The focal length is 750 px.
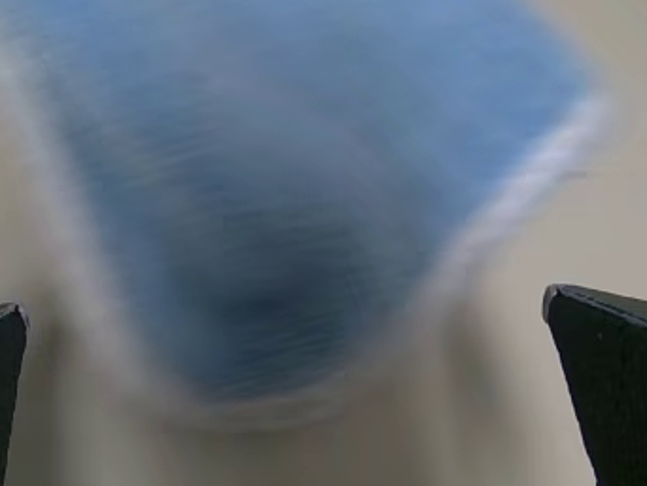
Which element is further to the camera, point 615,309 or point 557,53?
point 557,53

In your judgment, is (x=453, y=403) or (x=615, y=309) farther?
(x=453, y=403)

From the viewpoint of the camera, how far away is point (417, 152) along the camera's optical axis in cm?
16.8

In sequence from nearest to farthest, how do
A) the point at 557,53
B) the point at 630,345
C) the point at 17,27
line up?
the point at 630,345 → the point at 17,27 → the point at 557,53

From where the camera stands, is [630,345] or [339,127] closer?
[630,345]

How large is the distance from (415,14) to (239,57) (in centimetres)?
5.3

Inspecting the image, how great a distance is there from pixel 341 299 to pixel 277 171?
27mm

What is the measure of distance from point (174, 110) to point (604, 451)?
8.8 centimetres

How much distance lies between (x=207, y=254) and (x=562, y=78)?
12.1 centimetres

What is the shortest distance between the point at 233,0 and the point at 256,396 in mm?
80

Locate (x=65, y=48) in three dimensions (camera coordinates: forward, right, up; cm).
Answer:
(12.8, -4.5, 3.4)

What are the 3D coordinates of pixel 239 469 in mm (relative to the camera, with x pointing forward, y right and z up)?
(122, -14, -38)

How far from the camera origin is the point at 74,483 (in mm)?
106

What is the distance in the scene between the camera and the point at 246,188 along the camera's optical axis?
13.8 centimetres

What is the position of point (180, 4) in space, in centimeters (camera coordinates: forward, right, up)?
(14.6, -2.8, 4.7)

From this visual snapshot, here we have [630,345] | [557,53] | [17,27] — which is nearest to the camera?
[630,345]

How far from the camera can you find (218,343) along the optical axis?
0.125m

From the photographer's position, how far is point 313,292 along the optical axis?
0.139 meters

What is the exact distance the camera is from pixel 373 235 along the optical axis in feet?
0.500

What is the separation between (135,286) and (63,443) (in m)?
0.028

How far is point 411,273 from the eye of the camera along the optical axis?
156 mm

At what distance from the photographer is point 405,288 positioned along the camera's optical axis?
15.4 cm

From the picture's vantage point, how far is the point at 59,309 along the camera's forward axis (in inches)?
4.43
